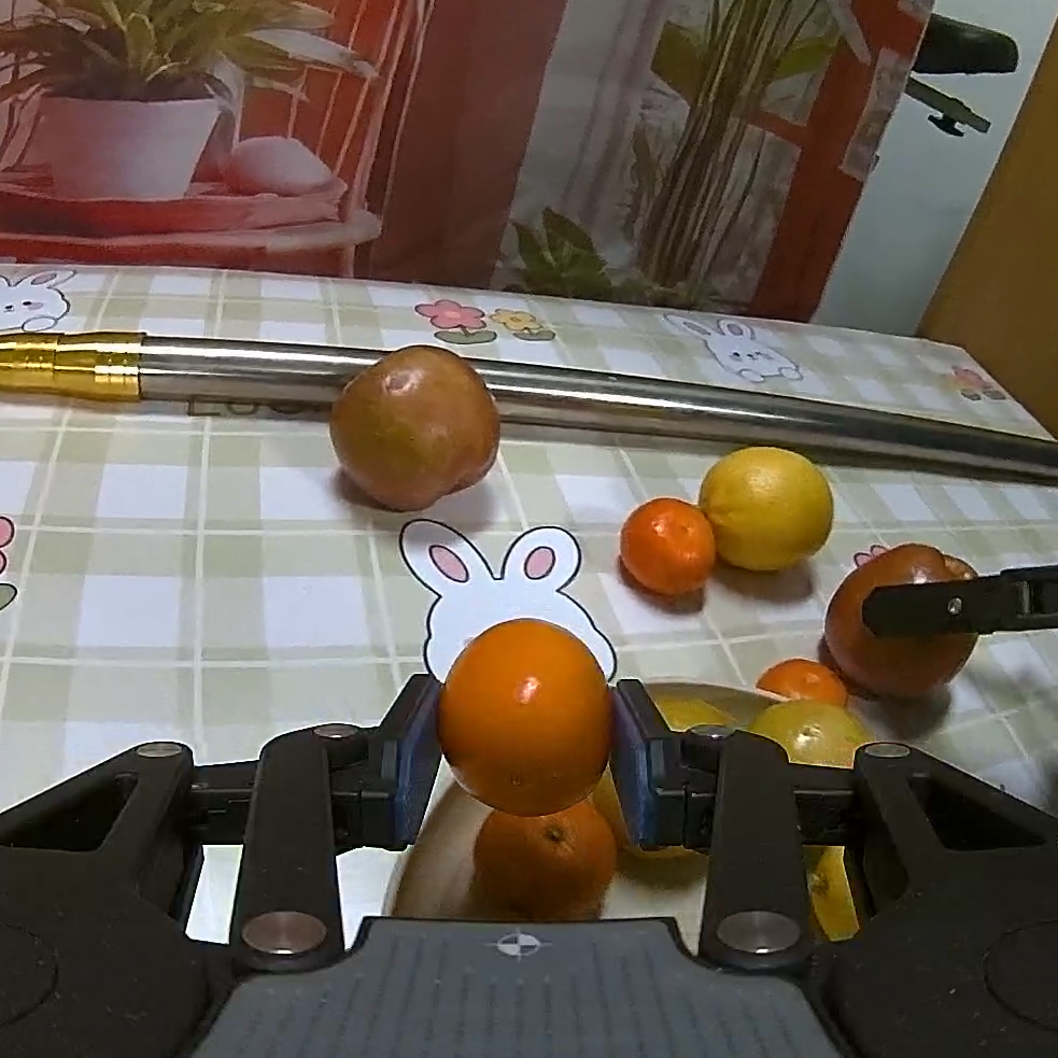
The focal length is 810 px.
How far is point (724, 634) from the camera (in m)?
0.316
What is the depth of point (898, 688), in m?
0.289
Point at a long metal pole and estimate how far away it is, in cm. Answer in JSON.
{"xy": [83, 363], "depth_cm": 31.3}
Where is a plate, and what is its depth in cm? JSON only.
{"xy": [429, 878], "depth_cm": 18.7}
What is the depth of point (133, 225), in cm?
56.4
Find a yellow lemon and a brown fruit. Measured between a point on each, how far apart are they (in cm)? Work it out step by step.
Yellow lemon: pixel (764, 504), depth ≈ 32.0 cm
Brown fruit: pixel (418, 422), depth ≈ 29.3 cm
Difference across the image ≈ 14.1 cm
Depth difference = 32.0 - 29.3 = 2.7 cm
Straight-line distance = sqrt(difference across the image^2 + depth difference^2) = sqrt(14.1^2 + 2.7^2) = 14.4 cm
